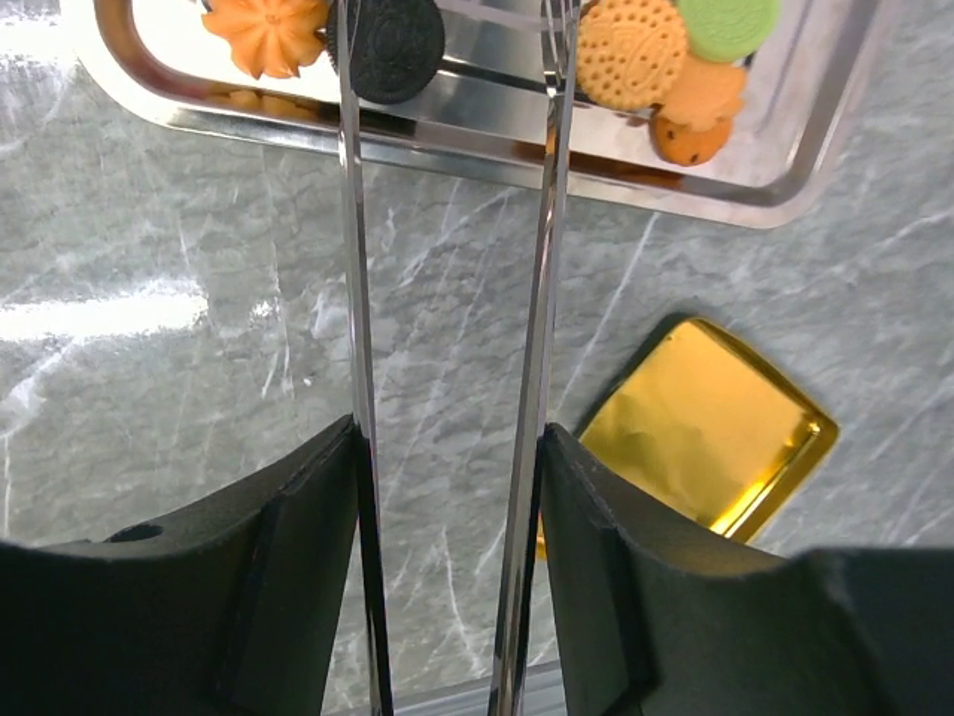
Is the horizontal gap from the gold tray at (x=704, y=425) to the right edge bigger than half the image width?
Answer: no
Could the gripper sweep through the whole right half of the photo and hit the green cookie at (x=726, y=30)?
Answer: yes
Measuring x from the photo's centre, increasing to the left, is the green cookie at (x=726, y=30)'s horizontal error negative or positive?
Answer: negative
